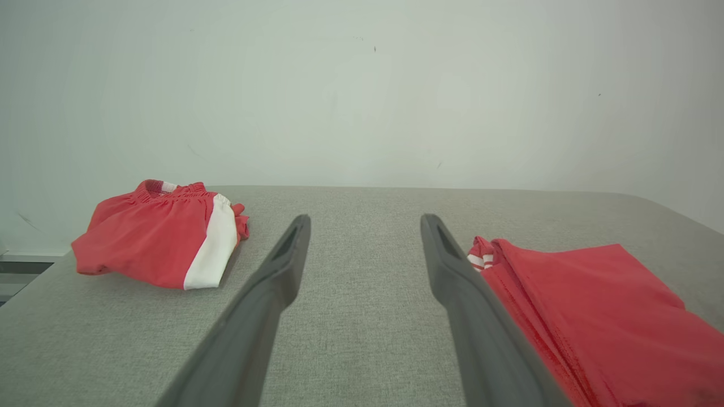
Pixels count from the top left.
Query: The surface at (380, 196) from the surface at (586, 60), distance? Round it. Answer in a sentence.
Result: distance from the surface at (380, 196) to the surface at (586, 60) is roughly 0.62 meters
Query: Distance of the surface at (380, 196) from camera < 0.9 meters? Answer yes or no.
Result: Yes.
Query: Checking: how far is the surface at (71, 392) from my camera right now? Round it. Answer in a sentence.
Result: The surface at (71, 392) lies at roughly 0.18 meters from the camera.
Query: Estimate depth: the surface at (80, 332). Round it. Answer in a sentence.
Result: From the viewpoint of this photo, the surface at (80, 332) is 0.22 meters away.
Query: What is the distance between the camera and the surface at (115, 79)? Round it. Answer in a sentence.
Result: The camera sees the surface at (115, 79) at a depth of 0.55 meters.
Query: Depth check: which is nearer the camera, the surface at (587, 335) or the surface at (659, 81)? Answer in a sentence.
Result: Looking at the surface at (587, 335) and the surface at (659, 81), the camera sits closer to the surface at (587, 335).
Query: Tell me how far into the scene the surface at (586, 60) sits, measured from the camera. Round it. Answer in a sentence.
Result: Looking through the camera, the surface at (586, 60) is about 0.62 meters away.
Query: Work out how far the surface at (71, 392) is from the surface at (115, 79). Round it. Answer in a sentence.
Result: Measured in 3D, the distance from the surface at (71, 392) to the surface at (115, 79) is 0.63 meters.
